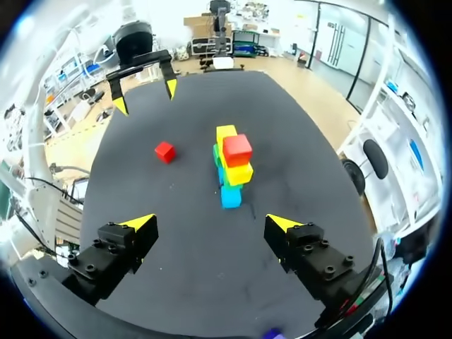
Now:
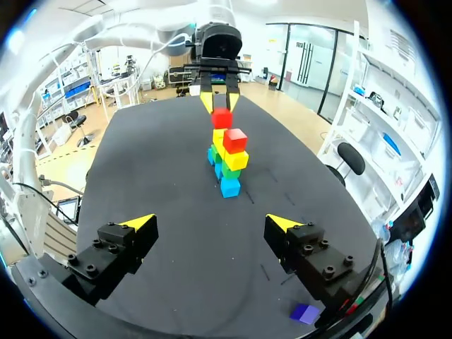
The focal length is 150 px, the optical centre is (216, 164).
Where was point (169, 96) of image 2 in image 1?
[193, 68]
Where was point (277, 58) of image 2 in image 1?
[307, 36]
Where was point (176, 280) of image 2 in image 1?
[163, 283]
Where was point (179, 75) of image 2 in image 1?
[202, 46]
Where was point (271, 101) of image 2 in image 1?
[298, 80]
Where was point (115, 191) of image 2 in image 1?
[116, 187]
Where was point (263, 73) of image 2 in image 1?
[291, 48]
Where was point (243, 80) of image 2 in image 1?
[271, 55]
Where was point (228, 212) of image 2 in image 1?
[225, 224]
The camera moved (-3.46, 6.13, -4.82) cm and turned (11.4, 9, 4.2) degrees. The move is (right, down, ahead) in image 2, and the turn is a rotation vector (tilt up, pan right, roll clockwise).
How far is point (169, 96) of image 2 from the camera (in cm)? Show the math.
In image 1: (193, 68)
Lens distortion: too large to triangulate
Depth ~ 268.3 cm
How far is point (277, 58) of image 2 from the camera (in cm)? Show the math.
In image 1: (307, 36)
Lens distortion: too large to triangulate
Depth ~ 362.0 cm
